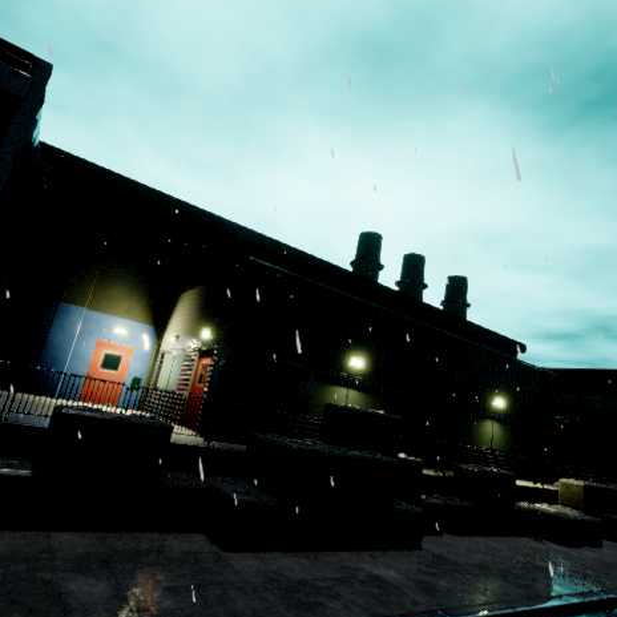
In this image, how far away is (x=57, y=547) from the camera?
251 inches

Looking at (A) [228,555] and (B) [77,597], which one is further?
(A) [228,555]

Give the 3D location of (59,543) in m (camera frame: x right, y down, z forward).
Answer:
(-3.72, 3.50, 6.54)

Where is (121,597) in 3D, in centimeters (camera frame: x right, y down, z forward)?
(-223, 346, 527)

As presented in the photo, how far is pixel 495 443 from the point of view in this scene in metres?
18.3

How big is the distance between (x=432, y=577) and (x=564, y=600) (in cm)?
249

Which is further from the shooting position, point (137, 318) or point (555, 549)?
point (137, 318)

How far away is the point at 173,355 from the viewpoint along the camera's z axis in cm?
1695

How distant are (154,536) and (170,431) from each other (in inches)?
68.0

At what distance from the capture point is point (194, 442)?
33.0 ft

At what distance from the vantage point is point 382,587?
284 inches

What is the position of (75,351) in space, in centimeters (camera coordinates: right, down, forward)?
(-915, 171, 1678)

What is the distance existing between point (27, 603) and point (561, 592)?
9350mm

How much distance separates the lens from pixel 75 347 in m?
16.8

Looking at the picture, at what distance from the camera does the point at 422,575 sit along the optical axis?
8220 mm

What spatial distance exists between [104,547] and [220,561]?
5.84 feet

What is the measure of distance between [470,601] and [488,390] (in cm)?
1208

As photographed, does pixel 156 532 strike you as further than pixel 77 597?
Yes

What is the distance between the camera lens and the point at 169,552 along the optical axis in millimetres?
6989

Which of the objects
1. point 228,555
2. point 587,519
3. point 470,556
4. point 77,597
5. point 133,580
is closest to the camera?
point 77,597

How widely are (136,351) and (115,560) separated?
12.7m

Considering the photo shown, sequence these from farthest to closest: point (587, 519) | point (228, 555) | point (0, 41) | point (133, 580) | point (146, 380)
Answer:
point (146, 380) > point (587, 519) > point (228, 555) > point (133, 580) > point (0, 41)

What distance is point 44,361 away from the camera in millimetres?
16005
